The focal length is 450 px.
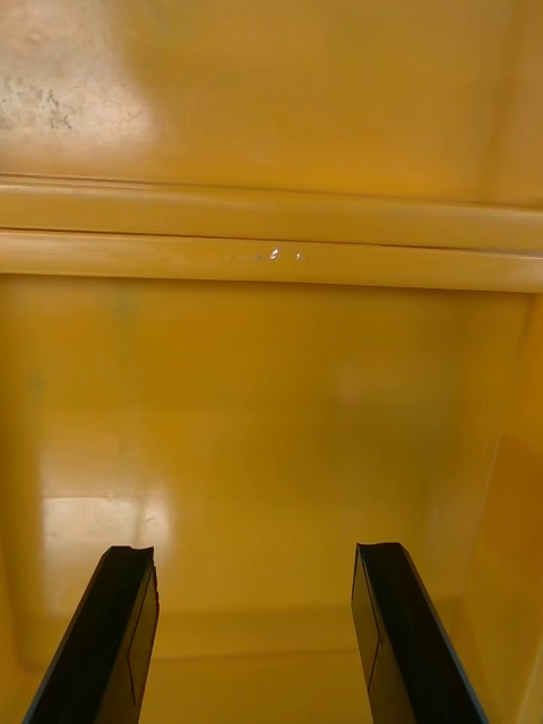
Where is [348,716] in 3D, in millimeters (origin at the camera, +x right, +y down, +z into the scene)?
(58, 241, 290)

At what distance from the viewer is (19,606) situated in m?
0.278

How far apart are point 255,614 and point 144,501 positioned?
0.114m

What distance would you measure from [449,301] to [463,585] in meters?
0.202

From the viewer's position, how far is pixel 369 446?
0.265 meters

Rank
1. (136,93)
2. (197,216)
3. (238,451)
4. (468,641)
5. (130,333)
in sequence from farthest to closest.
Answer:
(468,641) → (238,451) → (130,333) → (136,93) → (197,216)

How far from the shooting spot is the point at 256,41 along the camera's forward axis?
197 millimetres

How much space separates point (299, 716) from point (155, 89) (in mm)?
375

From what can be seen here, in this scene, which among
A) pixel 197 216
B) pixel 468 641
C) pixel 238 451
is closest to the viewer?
pixel 197 216

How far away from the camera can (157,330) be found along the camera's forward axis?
0.232m

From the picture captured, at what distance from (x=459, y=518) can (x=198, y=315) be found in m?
0.214

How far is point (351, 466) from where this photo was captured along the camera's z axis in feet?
0.879

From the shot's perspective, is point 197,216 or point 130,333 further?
point 130,333

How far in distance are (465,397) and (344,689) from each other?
217mm

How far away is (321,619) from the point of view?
11.90 inches

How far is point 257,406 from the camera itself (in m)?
0.251

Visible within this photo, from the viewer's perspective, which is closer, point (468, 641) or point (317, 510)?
point (317, 510)

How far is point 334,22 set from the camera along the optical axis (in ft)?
0.648

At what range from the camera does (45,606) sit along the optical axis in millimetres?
280

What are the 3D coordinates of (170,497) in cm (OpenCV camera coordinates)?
(-5.4, 8.7, 26.3)

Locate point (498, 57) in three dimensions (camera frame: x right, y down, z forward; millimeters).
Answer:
(113, -139, 208)

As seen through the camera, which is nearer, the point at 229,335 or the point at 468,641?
the point at 229,335

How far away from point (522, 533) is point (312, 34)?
11.26 inches
